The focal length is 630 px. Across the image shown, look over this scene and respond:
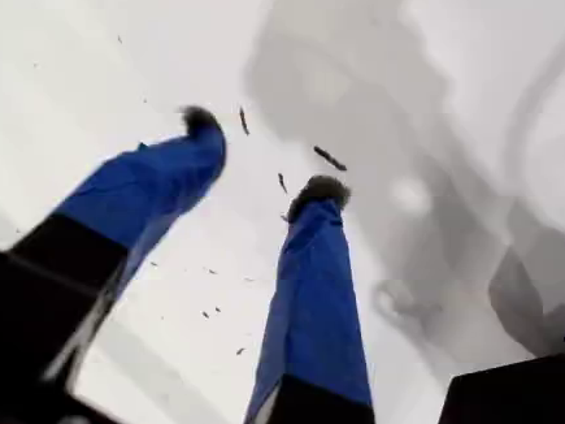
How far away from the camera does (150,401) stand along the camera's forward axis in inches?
14.29

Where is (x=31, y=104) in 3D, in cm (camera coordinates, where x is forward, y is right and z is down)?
(31.0, -12.0, -5.1)

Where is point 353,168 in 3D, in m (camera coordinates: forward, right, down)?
(0.254, 0.029, -0.017)

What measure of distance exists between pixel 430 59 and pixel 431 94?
1.2 centimetres

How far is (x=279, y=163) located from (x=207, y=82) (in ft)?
0.147

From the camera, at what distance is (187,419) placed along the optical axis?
0.356 meters

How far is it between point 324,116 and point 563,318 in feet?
0.389

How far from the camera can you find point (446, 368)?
27.1cm

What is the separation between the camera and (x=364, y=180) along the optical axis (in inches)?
10.02

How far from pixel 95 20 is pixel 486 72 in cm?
16.3

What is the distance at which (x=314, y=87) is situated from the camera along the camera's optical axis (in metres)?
0.249

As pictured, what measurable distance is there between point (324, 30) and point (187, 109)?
0.071 m

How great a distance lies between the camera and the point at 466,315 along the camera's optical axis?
258 mm

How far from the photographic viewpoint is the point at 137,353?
352mm

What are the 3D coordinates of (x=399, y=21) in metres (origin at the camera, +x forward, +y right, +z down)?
(0.226, 0.041, -0.067)

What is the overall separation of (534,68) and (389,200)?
72 millimetres

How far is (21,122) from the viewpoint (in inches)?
12.50

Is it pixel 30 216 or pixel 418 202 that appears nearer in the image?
pixel 418 202

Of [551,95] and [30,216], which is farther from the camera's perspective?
[30,216]

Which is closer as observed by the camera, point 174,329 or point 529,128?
point 529,128

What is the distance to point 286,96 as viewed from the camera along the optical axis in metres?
0.255
